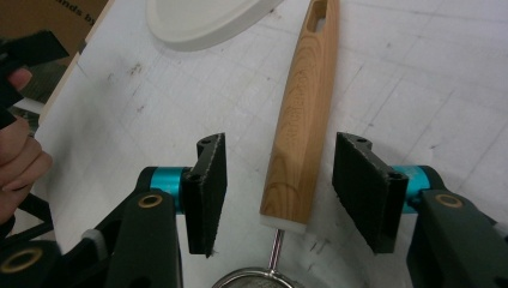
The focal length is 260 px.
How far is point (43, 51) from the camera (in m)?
0.227
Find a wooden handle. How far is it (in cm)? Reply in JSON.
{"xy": [294, 168], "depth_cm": 11.3}
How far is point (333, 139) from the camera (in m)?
0.120
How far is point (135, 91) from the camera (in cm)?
24.3
